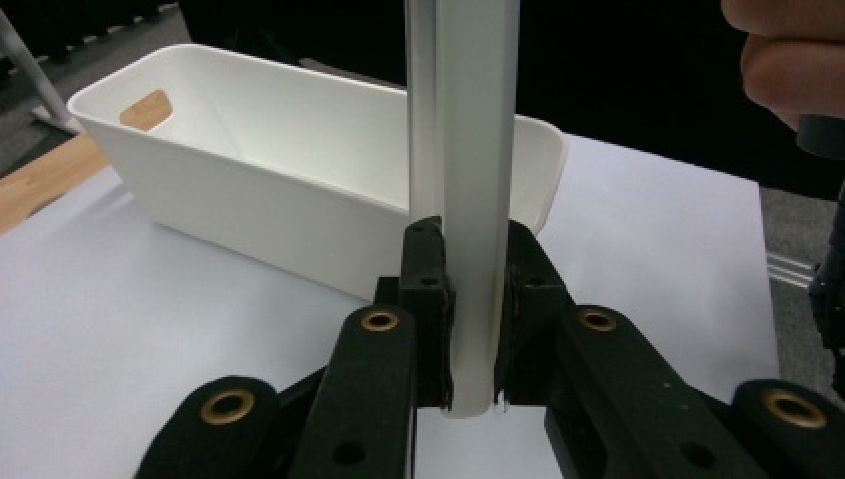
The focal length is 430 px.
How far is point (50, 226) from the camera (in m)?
0.31
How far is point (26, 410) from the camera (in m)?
0.22
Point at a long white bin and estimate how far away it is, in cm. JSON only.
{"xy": [268, 170], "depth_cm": 20.9}
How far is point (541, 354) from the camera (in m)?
0.08
